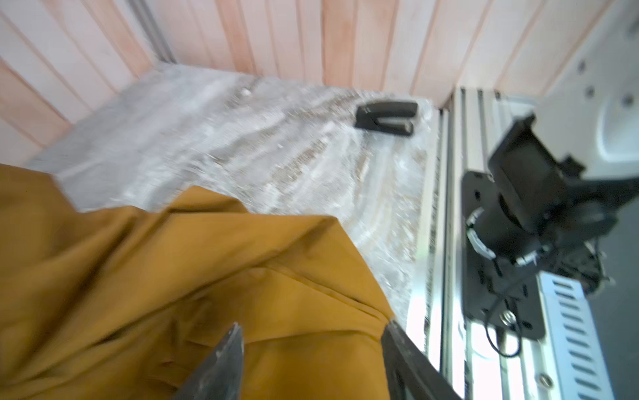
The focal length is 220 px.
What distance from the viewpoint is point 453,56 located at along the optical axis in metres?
0.424

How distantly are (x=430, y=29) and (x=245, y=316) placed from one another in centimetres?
50.9

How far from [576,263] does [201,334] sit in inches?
15.58

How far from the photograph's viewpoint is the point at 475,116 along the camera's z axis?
40.8 centimetres

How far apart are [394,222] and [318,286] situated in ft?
0.458

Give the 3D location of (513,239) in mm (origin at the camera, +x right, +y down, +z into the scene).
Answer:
(188, 37, 223)

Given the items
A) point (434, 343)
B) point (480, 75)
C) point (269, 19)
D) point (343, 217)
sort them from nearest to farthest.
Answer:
point (434, 343) → point (343, 217) → point (480, 75) → point (269, 19)

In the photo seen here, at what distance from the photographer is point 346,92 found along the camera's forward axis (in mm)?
472

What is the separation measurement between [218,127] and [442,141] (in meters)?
0.405

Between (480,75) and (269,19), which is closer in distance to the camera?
(480,75)

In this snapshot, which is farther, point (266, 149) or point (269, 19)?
point (269, 19)

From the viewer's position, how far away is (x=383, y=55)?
459 mm

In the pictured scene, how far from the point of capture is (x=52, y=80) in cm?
41.7

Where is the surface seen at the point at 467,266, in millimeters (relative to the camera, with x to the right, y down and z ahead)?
(166, 70, 255)

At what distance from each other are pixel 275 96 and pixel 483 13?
1.236 ft

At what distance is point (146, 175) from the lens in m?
0.367

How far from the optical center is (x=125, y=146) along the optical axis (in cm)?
40.7

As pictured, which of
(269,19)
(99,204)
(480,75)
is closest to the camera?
(99,204)

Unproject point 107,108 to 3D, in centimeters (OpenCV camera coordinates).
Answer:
(-46.2, -18.6, 47.8)

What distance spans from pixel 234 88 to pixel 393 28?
342 millimetres

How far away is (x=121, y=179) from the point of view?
14.31 inches

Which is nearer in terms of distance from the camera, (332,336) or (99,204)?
(332,336)

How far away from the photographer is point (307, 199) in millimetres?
328
